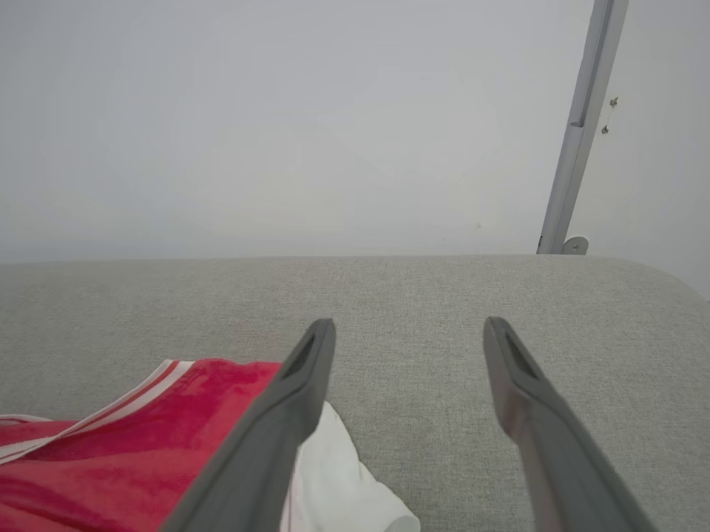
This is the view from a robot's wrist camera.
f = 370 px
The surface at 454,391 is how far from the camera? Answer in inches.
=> Roughly 10.5in.
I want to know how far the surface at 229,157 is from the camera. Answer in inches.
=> That's 21.0in.
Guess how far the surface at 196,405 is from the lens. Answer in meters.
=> The camera is 0.261m from the surface at 196,405.
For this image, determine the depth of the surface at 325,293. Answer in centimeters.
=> Close to 37.2cm.
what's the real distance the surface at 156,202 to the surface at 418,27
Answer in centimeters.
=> Straight line: 44.4cm.
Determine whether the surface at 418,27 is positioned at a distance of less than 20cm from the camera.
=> No
